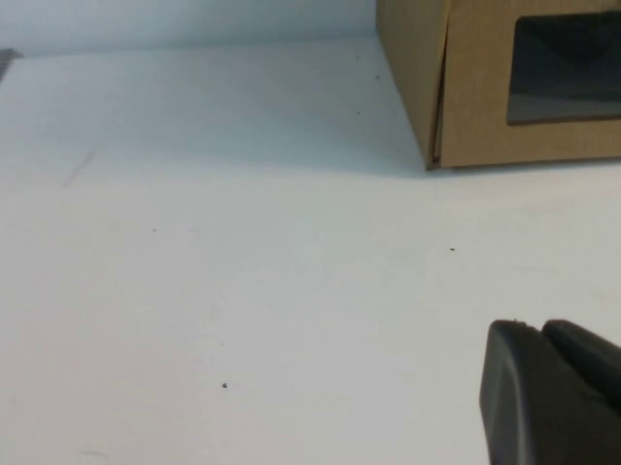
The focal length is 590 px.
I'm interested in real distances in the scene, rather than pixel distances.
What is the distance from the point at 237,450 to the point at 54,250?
203mm

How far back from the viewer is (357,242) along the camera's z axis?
376mm

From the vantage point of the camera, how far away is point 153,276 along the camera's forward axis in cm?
36.0

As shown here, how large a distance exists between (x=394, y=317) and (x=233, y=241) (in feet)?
0.401

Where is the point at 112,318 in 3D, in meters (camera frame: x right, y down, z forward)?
(-0.108, 0.044, 0.333)

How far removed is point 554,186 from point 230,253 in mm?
232

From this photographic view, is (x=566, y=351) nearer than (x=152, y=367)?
Yes

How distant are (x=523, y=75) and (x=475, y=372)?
22.0 cm

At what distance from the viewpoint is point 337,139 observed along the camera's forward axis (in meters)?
0.492

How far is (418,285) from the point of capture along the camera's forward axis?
13.41 inches

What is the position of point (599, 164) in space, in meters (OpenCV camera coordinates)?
(0.217, -0.056, 0.438)

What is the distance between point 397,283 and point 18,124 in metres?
0.401

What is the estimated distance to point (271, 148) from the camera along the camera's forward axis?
487mm

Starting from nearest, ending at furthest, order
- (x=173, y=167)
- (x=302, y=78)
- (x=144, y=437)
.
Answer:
1. (x=144, y=437)
2. (x=173, y=167)
3. (x=302, y=78)

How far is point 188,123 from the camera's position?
533 mm

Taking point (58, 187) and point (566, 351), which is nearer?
point (566, 351)

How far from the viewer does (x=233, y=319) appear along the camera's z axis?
0.327m

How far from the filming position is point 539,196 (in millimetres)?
409

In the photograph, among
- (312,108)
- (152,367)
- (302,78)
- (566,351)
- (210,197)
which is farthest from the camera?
(302,78)

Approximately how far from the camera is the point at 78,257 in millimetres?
380

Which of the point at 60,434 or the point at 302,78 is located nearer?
the point at 60,434

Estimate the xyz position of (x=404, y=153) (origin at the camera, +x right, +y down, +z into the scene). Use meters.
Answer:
(0.079, -0.069, 0.467)

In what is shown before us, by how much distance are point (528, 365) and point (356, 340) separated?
0.709 ft
